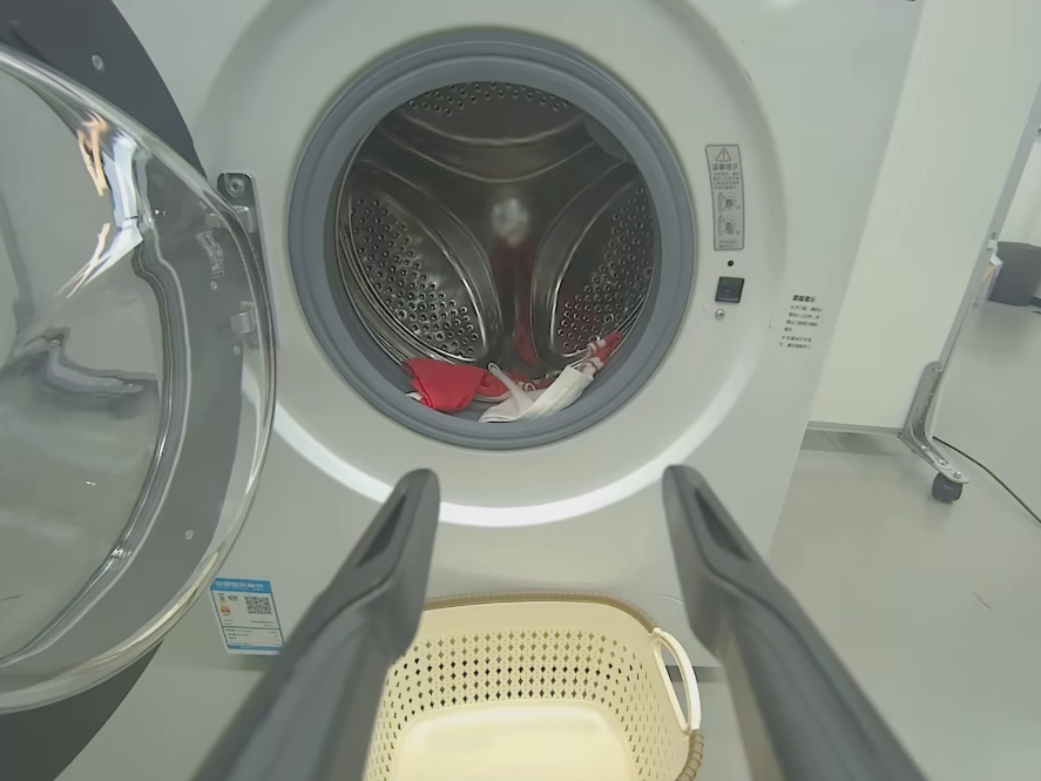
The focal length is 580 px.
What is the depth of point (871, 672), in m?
0.694
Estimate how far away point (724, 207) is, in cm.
45.1
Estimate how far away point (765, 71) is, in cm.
39.4
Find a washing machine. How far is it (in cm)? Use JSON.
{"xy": [683, 96], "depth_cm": 41.5}
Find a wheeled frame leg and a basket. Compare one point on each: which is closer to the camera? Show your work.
Wheeled frame leg: at (948, 480), depth ≈ 108.2 cm
Basket: at (532, 725), depth ≈ 59.6 cm
Depths: 59.6 < 108.2
Closer to the camera: basket
